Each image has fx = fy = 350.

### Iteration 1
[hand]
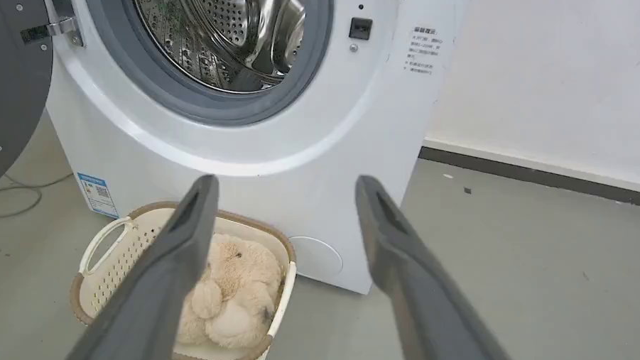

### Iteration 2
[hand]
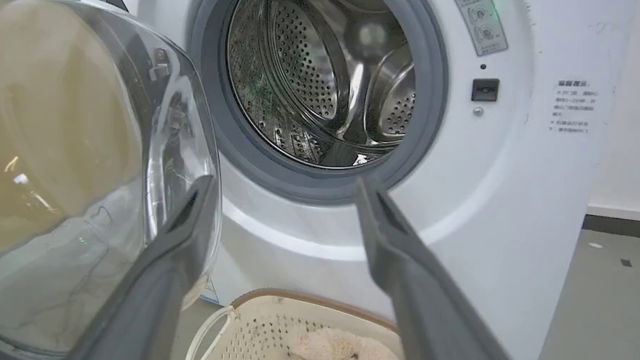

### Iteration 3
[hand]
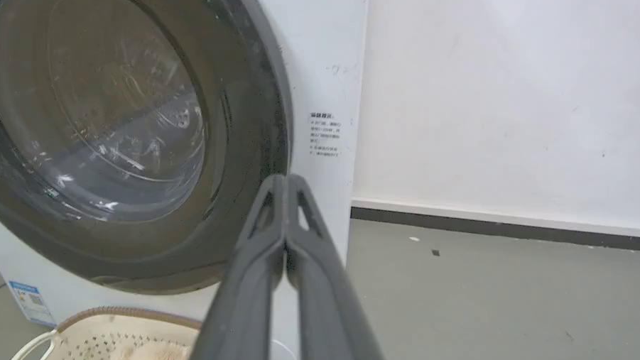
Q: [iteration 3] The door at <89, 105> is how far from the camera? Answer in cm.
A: 43.5
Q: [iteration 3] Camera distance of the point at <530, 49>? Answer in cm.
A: 76.7
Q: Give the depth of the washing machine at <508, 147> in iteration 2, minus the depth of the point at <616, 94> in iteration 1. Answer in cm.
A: -48.6
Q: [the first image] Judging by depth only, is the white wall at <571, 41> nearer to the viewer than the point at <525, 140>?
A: Yes.
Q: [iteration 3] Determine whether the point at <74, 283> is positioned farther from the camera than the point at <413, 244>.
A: No.
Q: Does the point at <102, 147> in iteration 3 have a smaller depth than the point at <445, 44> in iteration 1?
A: No.
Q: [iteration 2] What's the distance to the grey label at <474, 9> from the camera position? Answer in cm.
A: 32.4
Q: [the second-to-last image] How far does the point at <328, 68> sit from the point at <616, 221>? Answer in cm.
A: 75.5
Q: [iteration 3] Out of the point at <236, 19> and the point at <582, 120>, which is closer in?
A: point at <236, 19>
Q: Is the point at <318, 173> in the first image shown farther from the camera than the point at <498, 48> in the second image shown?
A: Yes.
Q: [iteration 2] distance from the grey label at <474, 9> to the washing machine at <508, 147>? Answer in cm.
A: 13.8
